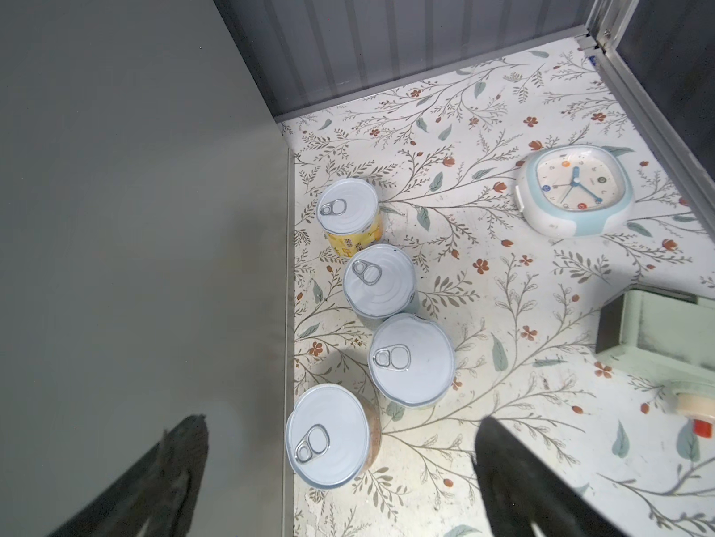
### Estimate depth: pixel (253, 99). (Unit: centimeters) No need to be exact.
about 37 centimeters

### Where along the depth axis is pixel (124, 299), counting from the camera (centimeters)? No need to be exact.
about 15 centimeters

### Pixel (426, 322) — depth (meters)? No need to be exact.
about 0.28 meters

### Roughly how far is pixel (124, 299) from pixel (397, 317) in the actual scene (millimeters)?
about 210 millimeters

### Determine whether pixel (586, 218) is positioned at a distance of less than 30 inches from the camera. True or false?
true

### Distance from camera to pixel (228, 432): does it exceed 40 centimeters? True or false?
false

